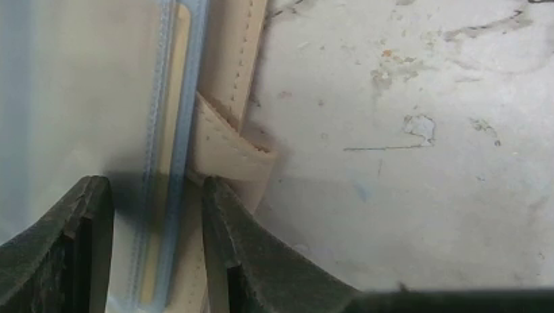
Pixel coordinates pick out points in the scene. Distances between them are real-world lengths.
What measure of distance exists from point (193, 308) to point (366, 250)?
54 mm

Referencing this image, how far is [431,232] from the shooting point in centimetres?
14.8

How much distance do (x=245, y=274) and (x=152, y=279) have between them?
84 millimetres

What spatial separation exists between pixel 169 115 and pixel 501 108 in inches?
2.90

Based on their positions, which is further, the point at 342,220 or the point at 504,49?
the point at 342,220

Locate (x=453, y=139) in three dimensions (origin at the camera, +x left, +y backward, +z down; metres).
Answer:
(-0.038, -0.138, -0.004)

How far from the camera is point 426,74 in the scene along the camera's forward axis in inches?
5.27

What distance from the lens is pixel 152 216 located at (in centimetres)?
15.4

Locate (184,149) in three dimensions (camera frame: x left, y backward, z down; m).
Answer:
(0.023, -0.144, -0.002)

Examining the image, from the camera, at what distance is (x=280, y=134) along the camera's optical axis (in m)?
0.146

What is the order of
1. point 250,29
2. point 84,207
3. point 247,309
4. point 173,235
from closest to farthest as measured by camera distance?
1. point 247,309
2. point 84,207
3. point 250,29
4. point 173,235

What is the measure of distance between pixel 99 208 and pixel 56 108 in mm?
39

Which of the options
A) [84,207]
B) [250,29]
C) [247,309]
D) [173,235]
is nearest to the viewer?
[247,309]

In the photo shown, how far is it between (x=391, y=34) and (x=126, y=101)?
64 millimetres

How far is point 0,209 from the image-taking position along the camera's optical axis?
0.535ft

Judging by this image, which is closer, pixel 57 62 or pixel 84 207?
pixel 84 207

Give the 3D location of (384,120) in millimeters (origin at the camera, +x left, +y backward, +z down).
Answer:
(-24, -140, -8)

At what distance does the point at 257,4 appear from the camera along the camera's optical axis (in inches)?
5.27

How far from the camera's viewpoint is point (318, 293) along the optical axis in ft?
0.255

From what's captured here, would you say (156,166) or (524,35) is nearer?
(524,35)

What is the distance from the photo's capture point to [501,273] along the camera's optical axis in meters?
0.149

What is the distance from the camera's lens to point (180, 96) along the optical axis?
13.9 cm

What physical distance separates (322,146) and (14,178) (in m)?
0.086
